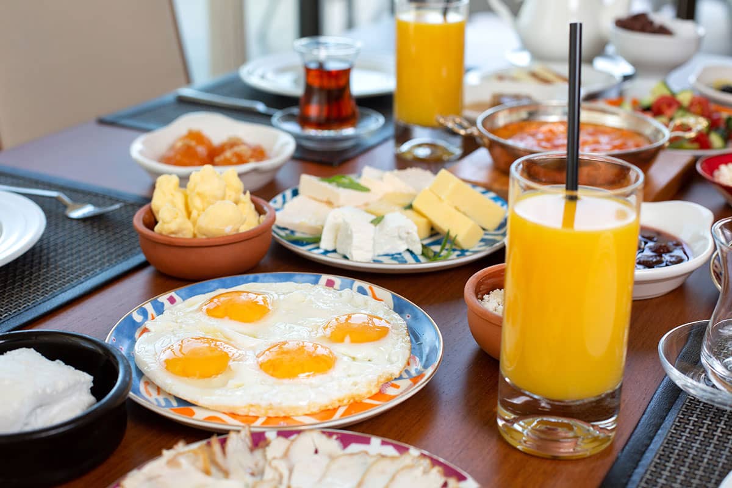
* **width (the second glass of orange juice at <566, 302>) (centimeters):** 7
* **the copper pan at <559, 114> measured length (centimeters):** 23
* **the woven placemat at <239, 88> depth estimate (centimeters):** 137
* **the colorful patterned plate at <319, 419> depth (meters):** 0.68
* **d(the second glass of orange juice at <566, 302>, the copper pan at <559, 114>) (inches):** 18
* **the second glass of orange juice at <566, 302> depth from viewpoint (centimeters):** 65
